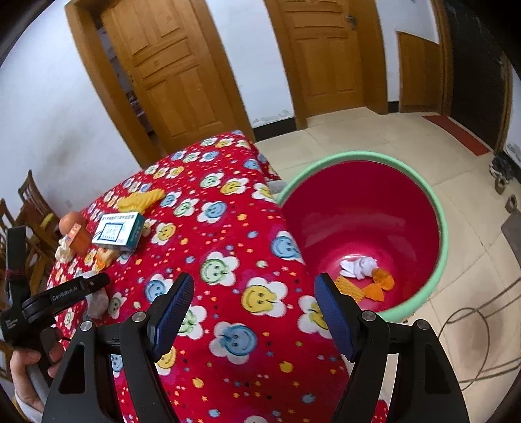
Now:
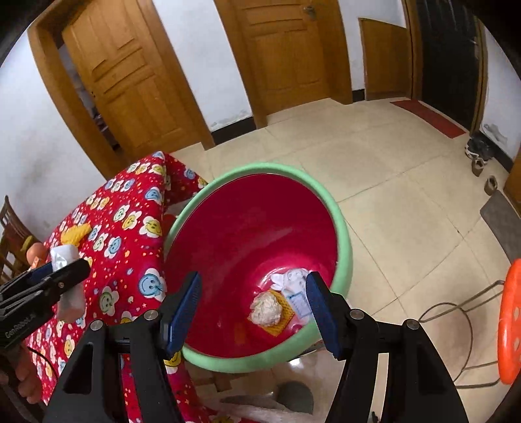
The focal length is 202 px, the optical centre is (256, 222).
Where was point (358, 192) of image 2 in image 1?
hidden
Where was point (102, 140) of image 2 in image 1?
[137, 125]
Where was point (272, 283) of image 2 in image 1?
[341, 269]
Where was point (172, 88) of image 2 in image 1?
[215, 81]
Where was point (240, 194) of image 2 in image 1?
[341, 177]
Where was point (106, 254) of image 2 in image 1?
[201, 219]
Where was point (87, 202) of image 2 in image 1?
[146, 172]
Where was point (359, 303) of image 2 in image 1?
hidden
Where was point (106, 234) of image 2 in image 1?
[194, 200]
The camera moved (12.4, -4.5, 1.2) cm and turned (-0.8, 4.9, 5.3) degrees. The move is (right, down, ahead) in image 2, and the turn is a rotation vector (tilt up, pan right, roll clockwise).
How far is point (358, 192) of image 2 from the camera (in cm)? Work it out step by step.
Same point in image 1: hidden, so can't triangulate
Depth by eye ≈ 86.2 cm
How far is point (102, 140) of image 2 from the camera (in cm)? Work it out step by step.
Same point in image 1: (137, 125)
Lens distortion: too large to triangulate
Depth by eye ≈ 122.6 cm
